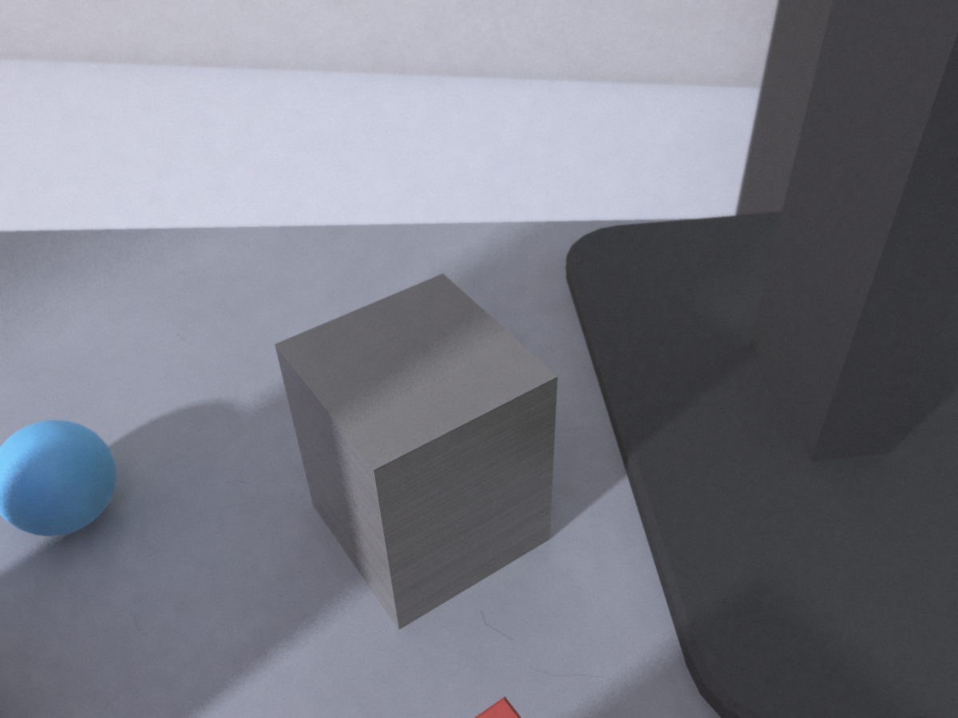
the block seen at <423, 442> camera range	0.204 m
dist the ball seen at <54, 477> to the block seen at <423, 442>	0.117 m
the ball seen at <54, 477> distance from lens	0.249 m
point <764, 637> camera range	0.228 m
